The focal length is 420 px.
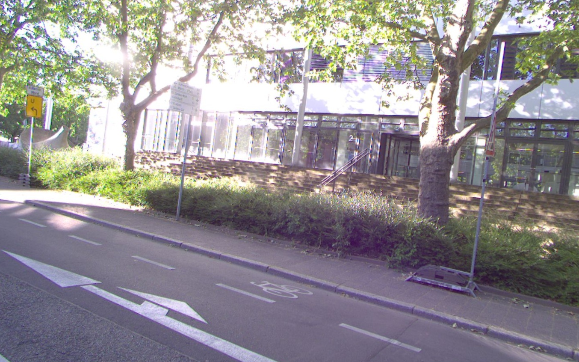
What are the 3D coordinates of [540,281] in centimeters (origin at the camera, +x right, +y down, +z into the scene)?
(426, 164, 700)

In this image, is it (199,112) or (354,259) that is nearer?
(354,259)

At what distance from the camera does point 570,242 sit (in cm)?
786

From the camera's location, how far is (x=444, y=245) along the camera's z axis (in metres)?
7.77

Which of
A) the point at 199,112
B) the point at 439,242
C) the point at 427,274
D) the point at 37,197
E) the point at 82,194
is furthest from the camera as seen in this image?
the point at 82,194

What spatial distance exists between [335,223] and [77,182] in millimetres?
9611

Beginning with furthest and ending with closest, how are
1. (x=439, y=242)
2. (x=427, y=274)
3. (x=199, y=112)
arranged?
(x=199, y=112)
(x=439, y=242)
(x=427, y=274)

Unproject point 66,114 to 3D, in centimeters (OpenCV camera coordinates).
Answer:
(-2972, -862, 5752)

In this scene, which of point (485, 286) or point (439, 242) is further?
point (439, 242)

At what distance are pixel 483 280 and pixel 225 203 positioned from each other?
637cm

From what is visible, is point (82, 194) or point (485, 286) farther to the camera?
point (82, 194)

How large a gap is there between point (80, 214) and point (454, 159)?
909cm

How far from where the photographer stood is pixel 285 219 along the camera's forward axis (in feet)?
32.2

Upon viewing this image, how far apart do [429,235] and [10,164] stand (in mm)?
16309

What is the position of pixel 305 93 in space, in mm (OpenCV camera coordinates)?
(820, -4080, 20500)

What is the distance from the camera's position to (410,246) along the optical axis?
813cm

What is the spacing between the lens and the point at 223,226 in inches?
429

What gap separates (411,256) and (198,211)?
5.89 metres

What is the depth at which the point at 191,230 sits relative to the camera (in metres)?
10.3

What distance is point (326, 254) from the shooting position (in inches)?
355

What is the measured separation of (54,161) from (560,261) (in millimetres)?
16033

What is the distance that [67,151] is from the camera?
18878mm

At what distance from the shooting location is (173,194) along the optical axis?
40.8 feet
